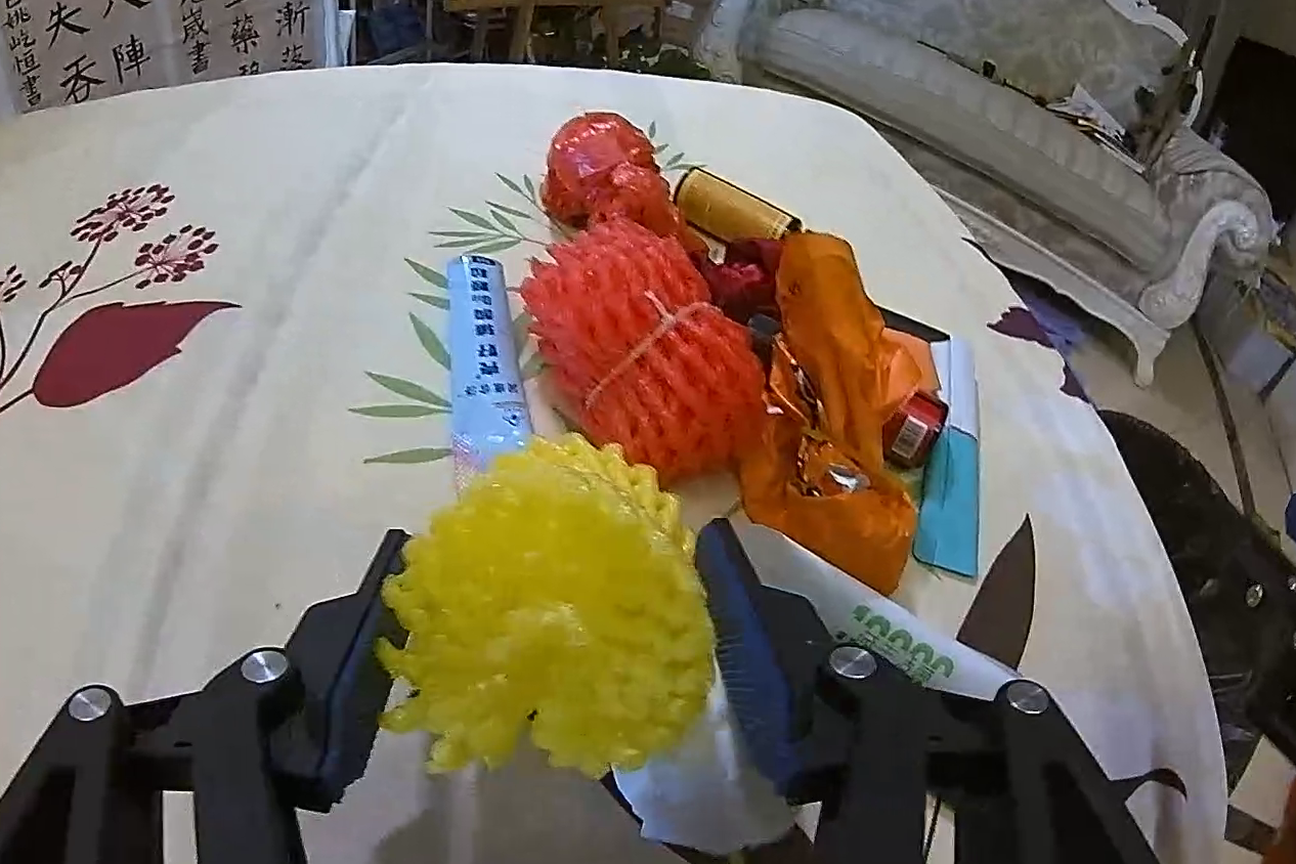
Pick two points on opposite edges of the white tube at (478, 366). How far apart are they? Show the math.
Physical span ≈ 2.0 cm
Opposite edges: (450, 370), (518, 361)
Apparent span = sqrt((518 - 450)^2 + (370 - 361)^2) = 69 px
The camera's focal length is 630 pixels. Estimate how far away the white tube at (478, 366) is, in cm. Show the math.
Distance = focal length * physical span / apparent span = 630 * 2.0 / 69 = 18.3 cm
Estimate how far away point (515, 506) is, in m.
0.094
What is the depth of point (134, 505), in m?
0.147
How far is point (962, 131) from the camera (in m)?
1.238
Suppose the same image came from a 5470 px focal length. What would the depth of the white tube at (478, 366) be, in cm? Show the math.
Distance = focal length * physical span / apparent span = 5470 * 2.0 / 69 = 158.6 cm
